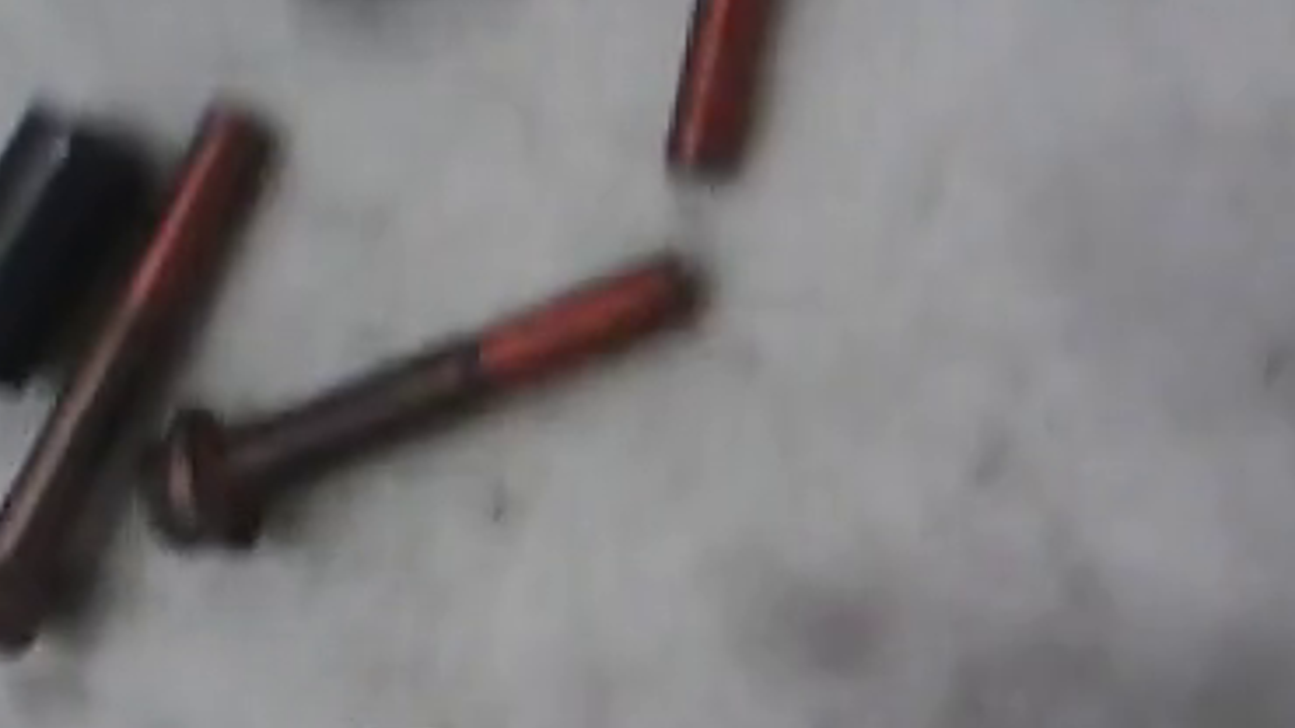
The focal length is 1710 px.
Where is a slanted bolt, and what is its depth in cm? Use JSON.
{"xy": [421, 400], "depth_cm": 21.2}
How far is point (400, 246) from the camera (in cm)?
22.1
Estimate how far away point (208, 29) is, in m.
0.23
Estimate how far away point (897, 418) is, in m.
0.20
